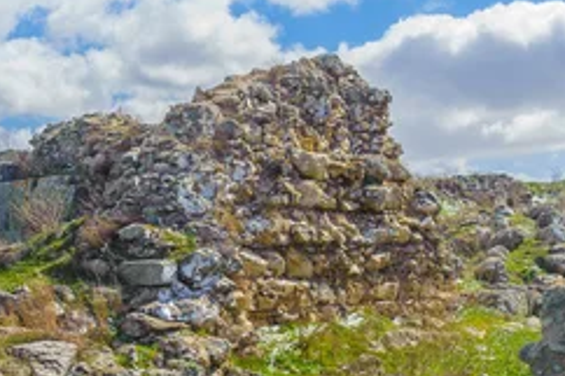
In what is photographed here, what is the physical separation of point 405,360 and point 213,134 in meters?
5.59

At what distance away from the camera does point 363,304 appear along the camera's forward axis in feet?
63.6

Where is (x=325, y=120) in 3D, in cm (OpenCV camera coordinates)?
(89, -143, 2071)

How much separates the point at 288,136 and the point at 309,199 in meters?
1.49

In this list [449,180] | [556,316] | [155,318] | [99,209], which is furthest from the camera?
[449,180]

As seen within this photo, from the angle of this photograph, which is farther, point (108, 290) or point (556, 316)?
point (108, 290)

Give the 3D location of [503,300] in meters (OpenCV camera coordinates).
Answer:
(4.88, 2.52, 22.00)

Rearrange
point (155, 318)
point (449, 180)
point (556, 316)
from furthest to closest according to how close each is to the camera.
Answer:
point (449, 180) → point (155, 318) → point (556, 316)

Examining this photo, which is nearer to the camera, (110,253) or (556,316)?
(556,316)

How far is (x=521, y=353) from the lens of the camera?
997 cm

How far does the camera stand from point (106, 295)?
597 inches

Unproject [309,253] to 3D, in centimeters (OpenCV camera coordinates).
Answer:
(50, 127, 1858)

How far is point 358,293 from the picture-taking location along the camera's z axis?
1936cm

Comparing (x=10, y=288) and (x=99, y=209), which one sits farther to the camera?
(x=99, y=209)

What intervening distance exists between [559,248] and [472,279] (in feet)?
21.1

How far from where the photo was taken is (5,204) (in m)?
21.5

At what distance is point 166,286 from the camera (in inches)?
608

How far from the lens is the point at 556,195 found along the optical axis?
5012 centimetres

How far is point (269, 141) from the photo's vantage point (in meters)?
19.1

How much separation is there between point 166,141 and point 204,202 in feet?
5.72

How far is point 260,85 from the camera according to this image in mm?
19957

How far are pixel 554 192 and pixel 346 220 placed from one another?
3425cm

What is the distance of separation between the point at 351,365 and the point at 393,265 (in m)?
5.33
